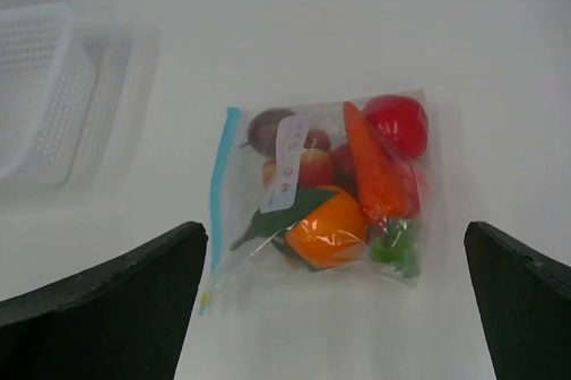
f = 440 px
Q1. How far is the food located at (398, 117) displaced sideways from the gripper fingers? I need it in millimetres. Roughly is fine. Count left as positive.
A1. -60

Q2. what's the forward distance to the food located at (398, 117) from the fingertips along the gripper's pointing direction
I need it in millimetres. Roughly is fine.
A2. 255

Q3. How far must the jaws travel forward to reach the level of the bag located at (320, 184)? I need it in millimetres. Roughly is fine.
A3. 170

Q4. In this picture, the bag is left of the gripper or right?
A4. left

